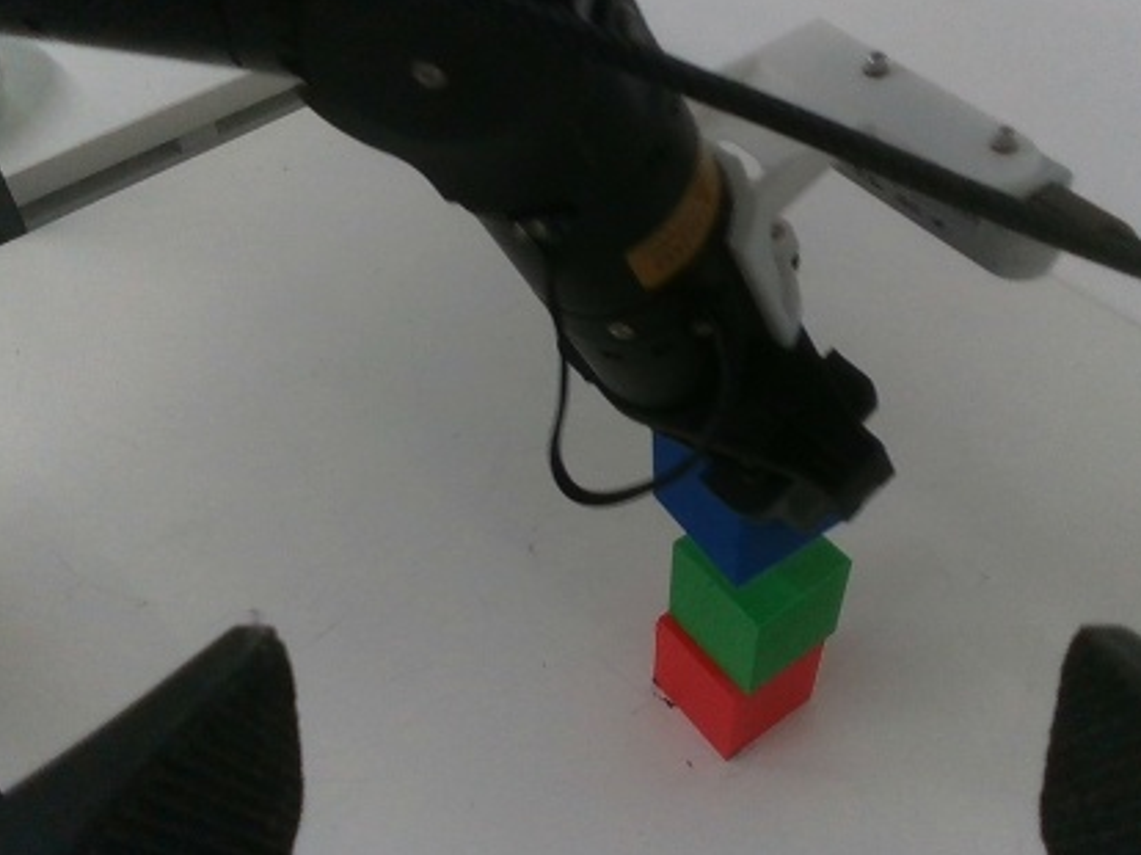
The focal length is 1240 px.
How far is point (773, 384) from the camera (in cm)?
34.7
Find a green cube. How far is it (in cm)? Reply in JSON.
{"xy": [756, 624], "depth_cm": 45.6}
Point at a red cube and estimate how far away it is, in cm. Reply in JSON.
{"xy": [731, 712], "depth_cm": 50.6}
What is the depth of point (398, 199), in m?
0.77
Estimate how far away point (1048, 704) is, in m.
0.55
